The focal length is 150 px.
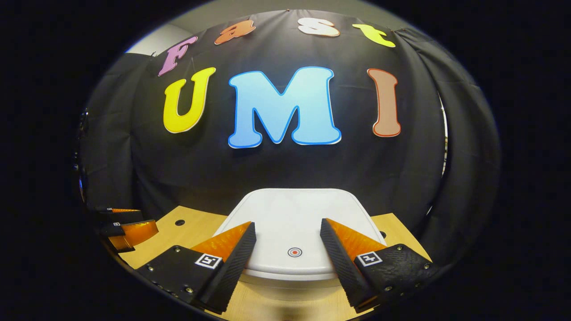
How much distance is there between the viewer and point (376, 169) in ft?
1.441

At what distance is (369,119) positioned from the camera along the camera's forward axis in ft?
1.193

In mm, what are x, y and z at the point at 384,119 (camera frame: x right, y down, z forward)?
(323, -199, 355)

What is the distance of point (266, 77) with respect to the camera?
33.3cm

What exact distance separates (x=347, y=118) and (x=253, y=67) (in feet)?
1.121

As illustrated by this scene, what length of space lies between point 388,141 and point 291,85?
0.371 metres

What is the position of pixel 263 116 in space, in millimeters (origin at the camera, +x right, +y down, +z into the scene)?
(-53, -181, 371)

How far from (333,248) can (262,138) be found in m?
0.365

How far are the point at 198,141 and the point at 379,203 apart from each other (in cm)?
75.2

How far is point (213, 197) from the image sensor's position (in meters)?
0.542

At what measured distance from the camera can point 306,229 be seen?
0.158 m

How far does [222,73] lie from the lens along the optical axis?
1.148ft

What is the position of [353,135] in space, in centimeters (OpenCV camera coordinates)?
(21.2, -13.3, 39.0)

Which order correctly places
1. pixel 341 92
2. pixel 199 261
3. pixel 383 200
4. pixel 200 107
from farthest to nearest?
pixel 383 200 > pixel 200 107 > pixel 341 92 > pixel 199 261

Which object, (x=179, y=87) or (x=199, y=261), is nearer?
(x=199, y=261)

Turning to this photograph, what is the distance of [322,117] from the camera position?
357 mm

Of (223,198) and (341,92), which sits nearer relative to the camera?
(341,92)

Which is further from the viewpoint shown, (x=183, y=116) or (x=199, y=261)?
(x=183, y=116)

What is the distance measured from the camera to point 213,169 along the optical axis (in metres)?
0.483

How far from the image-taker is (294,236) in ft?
0.483

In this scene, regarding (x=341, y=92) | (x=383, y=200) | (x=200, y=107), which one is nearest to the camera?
(x=341, y=92)

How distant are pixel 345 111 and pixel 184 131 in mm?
541

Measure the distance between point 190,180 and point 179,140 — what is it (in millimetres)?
190
